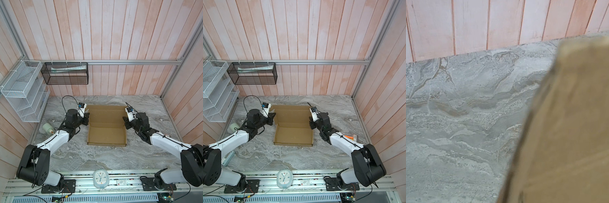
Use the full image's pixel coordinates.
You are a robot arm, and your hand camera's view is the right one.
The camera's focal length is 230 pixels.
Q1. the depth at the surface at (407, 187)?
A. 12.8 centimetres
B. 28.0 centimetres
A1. B. 28.0 centimetres

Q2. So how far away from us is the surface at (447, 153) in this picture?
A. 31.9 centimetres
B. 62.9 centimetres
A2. A. 31.9 centimetres

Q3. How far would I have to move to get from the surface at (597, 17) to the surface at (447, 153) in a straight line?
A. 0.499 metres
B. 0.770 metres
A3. A. 0.499 metres

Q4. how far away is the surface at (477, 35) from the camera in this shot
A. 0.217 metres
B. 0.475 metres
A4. B. 0.475 metres

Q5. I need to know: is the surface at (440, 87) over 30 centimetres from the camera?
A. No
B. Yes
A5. B. Yes

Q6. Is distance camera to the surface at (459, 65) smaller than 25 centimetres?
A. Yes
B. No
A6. B. No

